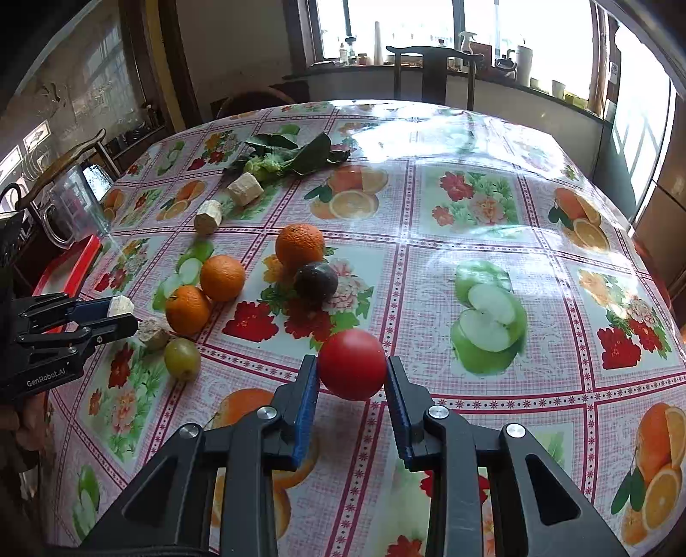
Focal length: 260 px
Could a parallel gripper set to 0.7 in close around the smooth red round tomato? No
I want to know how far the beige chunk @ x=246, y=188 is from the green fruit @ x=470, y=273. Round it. Roughly 9 in
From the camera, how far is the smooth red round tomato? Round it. Roughly 4 in
